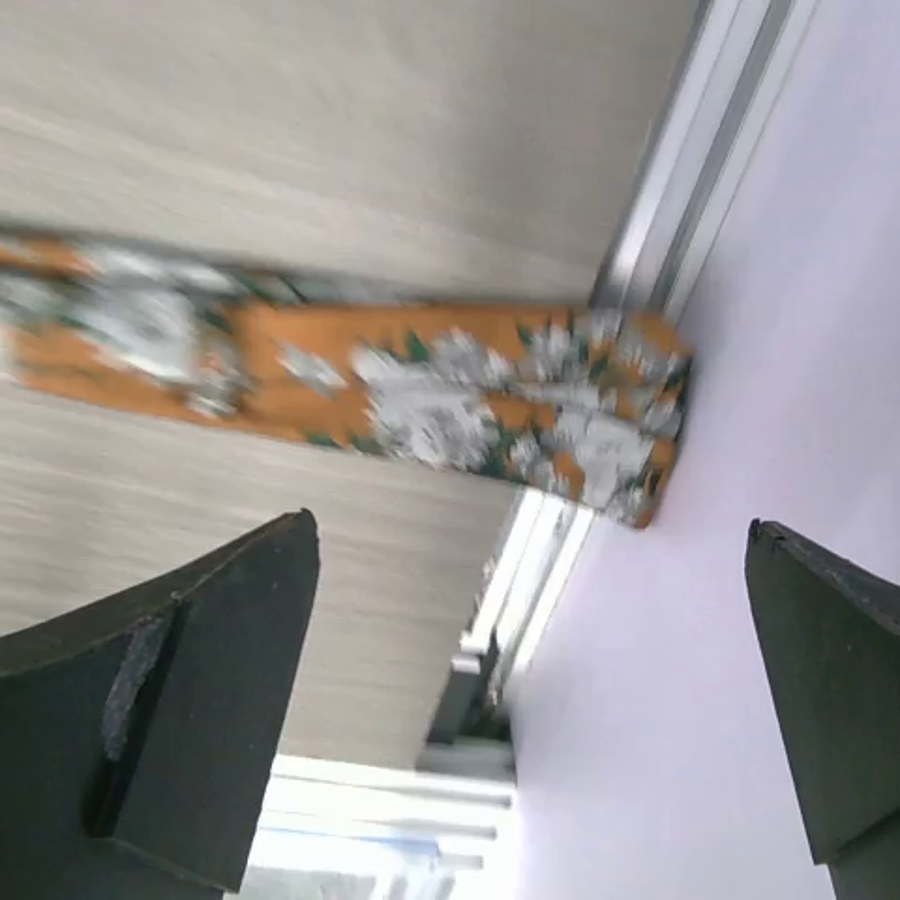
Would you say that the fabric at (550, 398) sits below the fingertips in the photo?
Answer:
No.
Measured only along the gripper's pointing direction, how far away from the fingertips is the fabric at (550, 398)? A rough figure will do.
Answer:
12 centimetres.
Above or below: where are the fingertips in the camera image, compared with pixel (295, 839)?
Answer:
Above.
